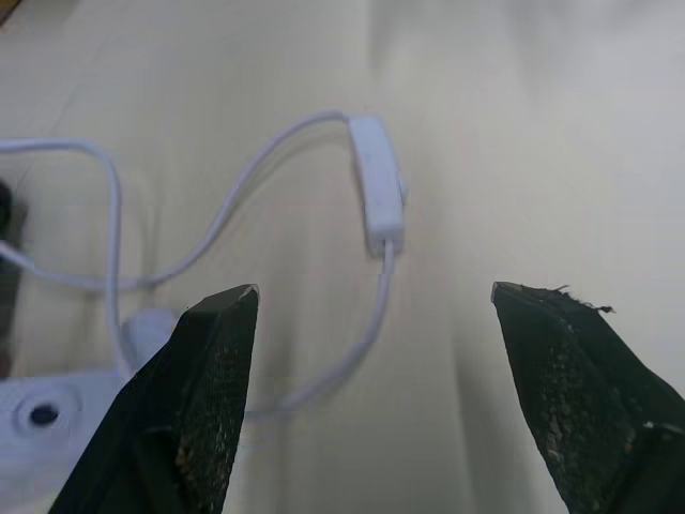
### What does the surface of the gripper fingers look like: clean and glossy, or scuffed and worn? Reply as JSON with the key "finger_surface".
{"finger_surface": "scuffed and worn"}

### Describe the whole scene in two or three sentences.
A thin white cable with a small white inline box on it curves across a pale, smooth surface. Two dark gripper fingers reach in from the bottom of the view, and part of a white object with a dark round hole shows at the lower left. A dark item is partly visible at the left edge.

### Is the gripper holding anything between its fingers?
No, nothing is gripped.

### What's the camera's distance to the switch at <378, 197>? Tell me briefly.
Depth: 0.162 meters.

